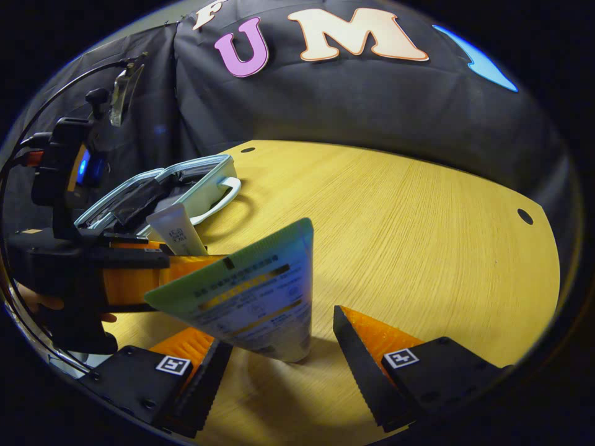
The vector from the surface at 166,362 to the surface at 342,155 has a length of 560 millimeters.
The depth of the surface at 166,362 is 54 millimeters.
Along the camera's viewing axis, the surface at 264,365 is 138 millimeters out.
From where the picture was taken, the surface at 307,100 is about 528 millimeters away.
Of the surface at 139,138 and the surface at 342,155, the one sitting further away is the surface at 139,138.
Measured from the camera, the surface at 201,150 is 1015 millimeters away.
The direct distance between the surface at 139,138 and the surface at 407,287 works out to 1342 millimeters.
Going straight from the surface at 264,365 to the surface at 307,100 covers 719 millimeters.
